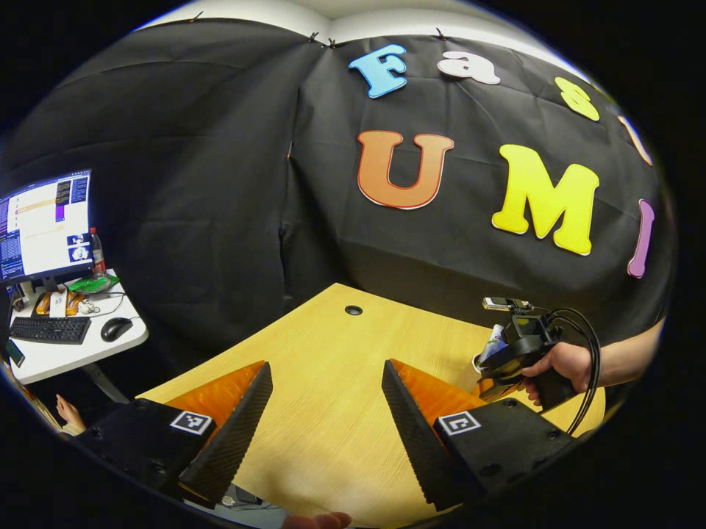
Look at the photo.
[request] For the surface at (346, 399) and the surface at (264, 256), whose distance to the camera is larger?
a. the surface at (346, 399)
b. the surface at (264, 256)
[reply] b
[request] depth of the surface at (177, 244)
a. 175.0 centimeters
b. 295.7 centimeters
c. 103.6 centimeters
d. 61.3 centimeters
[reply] d
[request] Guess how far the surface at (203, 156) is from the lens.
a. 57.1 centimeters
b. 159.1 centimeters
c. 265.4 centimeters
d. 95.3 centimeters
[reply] a
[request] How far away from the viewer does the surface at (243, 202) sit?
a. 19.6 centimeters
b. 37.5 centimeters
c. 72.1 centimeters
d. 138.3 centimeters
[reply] c
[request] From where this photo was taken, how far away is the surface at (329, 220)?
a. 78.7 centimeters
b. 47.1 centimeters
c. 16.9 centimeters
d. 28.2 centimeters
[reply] a
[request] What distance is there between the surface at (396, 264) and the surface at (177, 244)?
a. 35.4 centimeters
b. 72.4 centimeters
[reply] b
